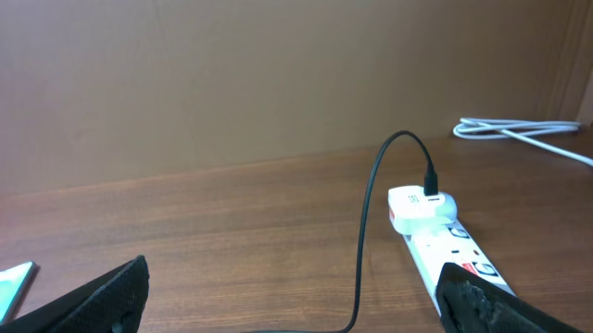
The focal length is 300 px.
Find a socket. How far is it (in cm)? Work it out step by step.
Position in the image: (445, 242)
Endpoints: (414, 262), (468, 233)
Span in the image = sqrt((468 - 414)^2 + (262 - 233)^2) = 61 px
Actual span: about 6.9 cm
Depth = focal length * actual span / span in the image = 300 * 6.9 / 61 = 33.9 cm
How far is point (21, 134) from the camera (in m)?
0.612
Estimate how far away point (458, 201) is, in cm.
41.8
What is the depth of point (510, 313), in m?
0.064
